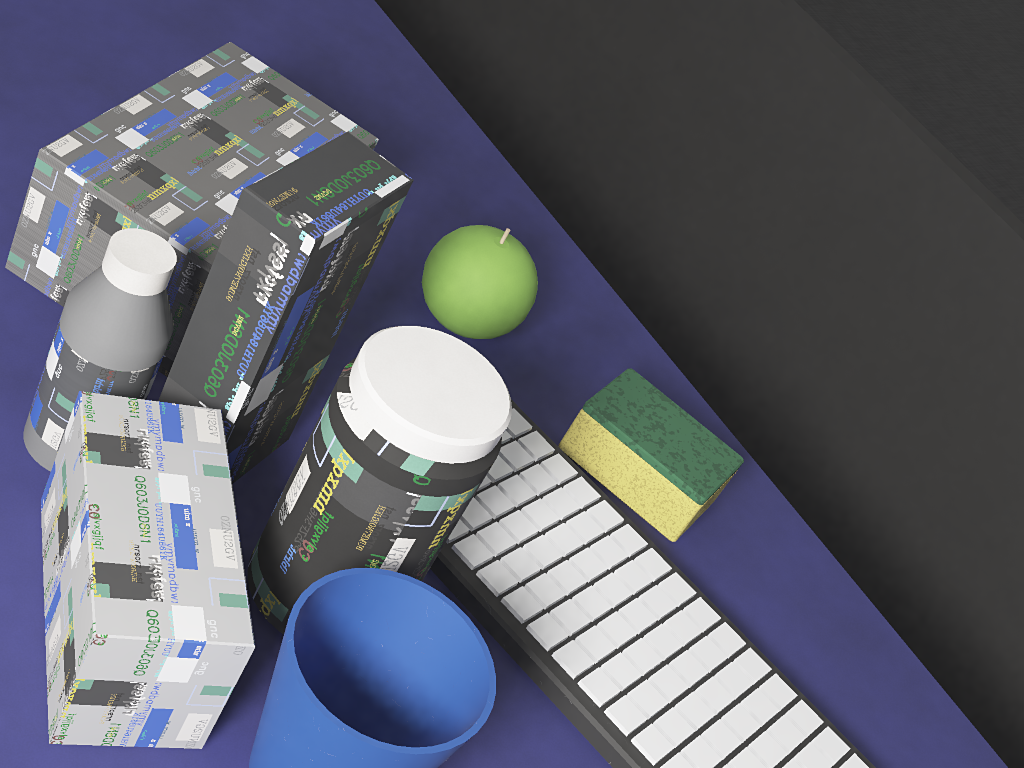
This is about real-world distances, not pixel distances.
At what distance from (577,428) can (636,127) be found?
0.523 metres

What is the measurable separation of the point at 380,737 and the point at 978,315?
62.5 centimetres

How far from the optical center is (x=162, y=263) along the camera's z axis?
0.693m

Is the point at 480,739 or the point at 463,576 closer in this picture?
the point at 480,739

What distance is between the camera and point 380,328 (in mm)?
932

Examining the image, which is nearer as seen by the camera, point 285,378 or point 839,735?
point 285,378

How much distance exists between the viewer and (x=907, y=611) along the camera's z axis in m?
1.220

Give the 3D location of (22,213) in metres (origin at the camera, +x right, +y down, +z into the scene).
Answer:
(-0.253, -0.088, 0.811)

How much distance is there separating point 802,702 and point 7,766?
40.8 cm

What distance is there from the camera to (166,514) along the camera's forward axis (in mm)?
659

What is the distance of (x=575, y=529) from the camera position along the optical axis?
2.794 feet

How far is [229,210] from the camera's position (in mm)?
814

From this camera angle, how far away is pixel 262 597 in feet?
2.400

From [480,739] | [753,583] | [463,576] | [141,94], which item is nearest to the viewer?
[480,739]

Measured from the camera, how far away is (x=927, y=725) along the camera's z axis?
885mm

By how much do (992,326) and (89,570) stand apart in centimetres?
73.2

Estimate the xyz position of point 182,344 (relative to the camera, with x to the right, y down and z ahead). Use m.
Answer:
(-0.151, -0.018, 0.720)

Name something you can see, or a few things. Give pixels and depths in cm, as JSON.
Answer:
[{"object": "bottle", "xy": [105, 337], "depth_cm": 69.6}]
